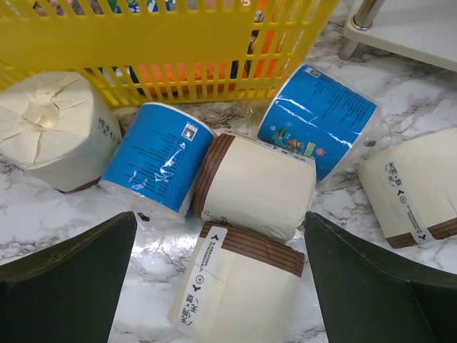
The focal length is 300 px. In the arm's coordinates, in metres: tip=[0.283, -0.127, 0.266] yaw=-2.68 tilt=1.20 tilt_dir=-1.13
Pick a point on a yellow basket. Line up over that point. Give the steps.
Yellow basket: pixel (185, 51)
Spot straight below the gripper: (218, 252)
Offset right in the image ≈ -0.038 m
Offset up in the image ≈ 0.203 m
Image right, in the arm's axes = (cos(yaw), sin(yaw)) = (cos(-2.68), sin(-2.68)) = (-0.895, -0.445)
Image up, in the arm's axes = (-sin(yaw), cos(yaw)) = (0.445, -0.895)
Move = offset right × image right + offset up × image up = -0.038 × (-0.895, -0.445) + 0.203 × (0.445, -0.895) = (0.124, -0.165) m
Target = tip + move = (0.283, -0.127) + (0.124, -0.165) = (0.407, -0.292) m
Length of the move = √(0.124² + (-0.165)²) = 0.206 m
Lined up before moving (within 0.02 m)? 0.206 ≥ 0.02, so no
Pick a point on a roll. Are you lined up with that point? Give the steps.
Roll: pixel (255, 186)
Spot straight below the gripper: (218, 252)
Offset right in the image ≈ 0.035 m
Offset up in the image ≈ 0.062 m
Image right, in the arm's axes = (cos(yaw), sin(yaw)) = (cos(-2.68), sin(-2.68)) = (-0.895, -0.445)
Image up, in the arm's axes = (-sin(yaw), cos(yaw)) = (0.445, -0.895)
Move = offset right × image right + offset up × image up = 0.035 × (-0.895, -0.445) + 0.062 × (0.445, -0.895) = (-0.004, -0.071) m
Target = tip + move = (0.283, -0.127) + (-0.004, -0.071) = (0.279, -0.198) m
Length of the move = √((-0.004)² + (-0.071)²) = 0.071 m
Lined up (within 0.02 m)? 0.071 ≥ 0.02, so no
